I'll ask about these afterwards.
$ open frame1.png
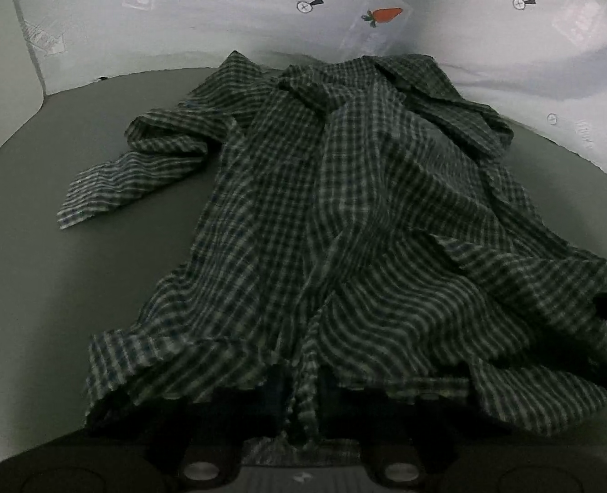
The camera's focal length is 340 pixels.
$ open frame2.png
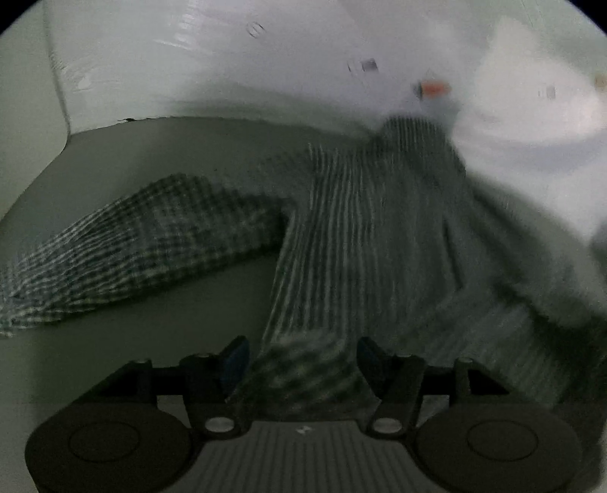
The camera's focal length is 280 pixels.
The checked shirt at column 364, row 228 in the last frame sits 31.1 cm from the camera.
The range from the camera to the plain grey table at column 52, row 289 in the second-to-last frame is 26.1 cm.
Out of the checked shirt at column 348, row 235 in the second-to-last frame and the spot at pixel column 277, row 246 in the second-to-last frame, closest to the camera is the checked shirt at column 348, row 235 in the second-to-last frame.
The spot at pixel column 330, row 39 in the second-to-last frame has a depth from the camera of 53.1 cm.
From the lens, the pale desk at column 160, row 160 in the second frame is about 35.6 cm away.
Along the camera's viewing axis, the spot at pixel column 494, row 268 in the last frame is 30.5 cm out.
